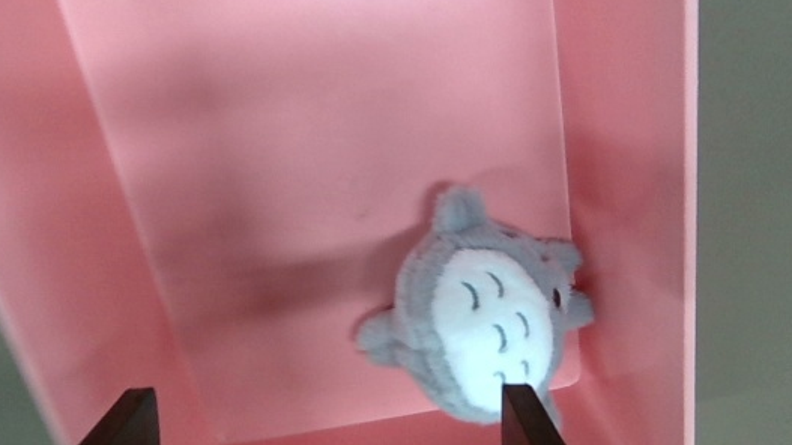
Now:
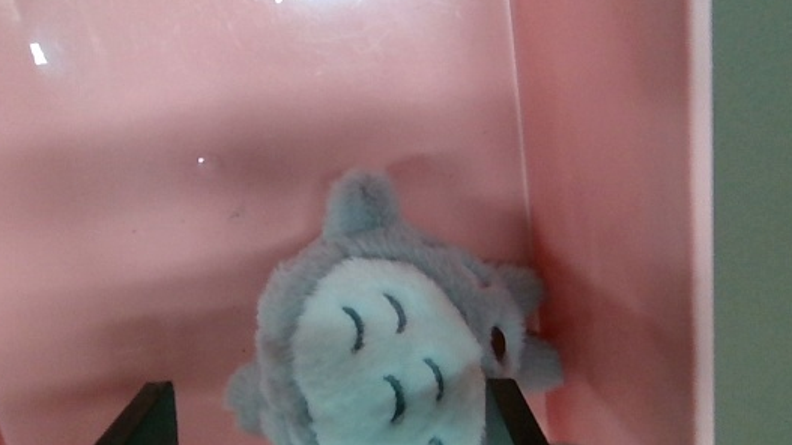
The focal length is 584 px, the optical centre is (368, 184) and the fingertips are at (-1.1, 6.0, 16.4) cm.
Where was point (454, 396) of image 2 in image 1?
[535, 333]
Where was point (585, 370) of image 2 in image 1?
[609, 310]
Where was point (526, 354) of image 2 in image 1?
[571, 303]
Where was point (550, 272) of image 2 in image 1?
[584, 245]
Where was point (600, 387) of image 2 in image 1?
[619, 322]
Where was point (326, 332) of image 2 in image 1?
[455, 299]
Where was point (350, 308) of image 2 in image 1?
[468, 283]
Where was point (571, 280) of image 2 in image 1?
[601, 252]
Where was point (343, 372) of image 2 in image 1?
[469, 323]
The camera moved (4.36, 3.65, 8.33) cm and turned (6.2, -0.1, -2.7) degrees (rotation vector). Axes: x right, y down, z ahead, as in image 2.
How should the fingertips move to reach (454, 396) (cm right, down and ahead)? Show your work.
Same point in image 1: (535, 333)
Lens distortion: small
Corrected for the turn = (535, 333) rotated by (-6.2, 0.1, 2.7) degrees = (533, 411)
Disparity in x = 533 − 454 = 79 px
Pixels from centre = 533 − 368 = 165 px
Depth = (focal length × move right − pixels from centre × move ahead) ÷ disparity = (584 × 4.36 − 165 × 8.33) ÷ 79 = (2546.24 − 1374.45) ÷ 79 = 1171.79 ÷ 79 = 14.8 cm
Right of the camera = (x − centre x) × depth ÷ focal length = (454 − 368) × 14.8 ÷ 584 = 2.2 cm
Down from the camera = (y − centre y) × depth ÷ focal length = (396 − 184) × 14.8 ÷ 584 = 5.4 cm
Offset = (right, down, depth) − fingertips = (2.2, 5.4, 14.8) − (-1.1, 6.0, 16.4) = (3.3, -0.6, -1.6) cm
Would the fingertips close on that exact spot? maybe
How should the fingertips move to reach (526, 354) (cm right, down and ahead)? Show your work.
Same point in image 1: (571, 303)
Lens distortion: small
Corrected for the turn = (571, 303) rotated by (-6.2, 0.1, 2.7) degrees = (571, 381)
Disparity in x = 571 − 526 = 45 px
Pixels from centre = 571 − 368 = 203 px
Depth = (focal length × move right − pixels from centre × move ahead) ÷ disparity = (584 × 4.36 − 203 × 8.33) ÷ 45 = (2546.24 − 1690.99) ÷ 45 = 855.25 ÷ 45 = 19.0 cm
Right of the camera = (x − centre x) × depth ÷ focal length = (526 − 368) × 19.0 ÷ 584 = 5.1 cm
Down from the camera = (y − centre y) × depth ÷ focal length = (354 − 184) × 19.0 ÷ 584 = 5.5 cm
Offset = (right, down, depth) − fingertips = (5.1, 5.5, 19.0) − (-1.1, 6.0, 16.4) = (6.2, -0.5, 2.6) cm
Would the fingertips close on that exact spot? no
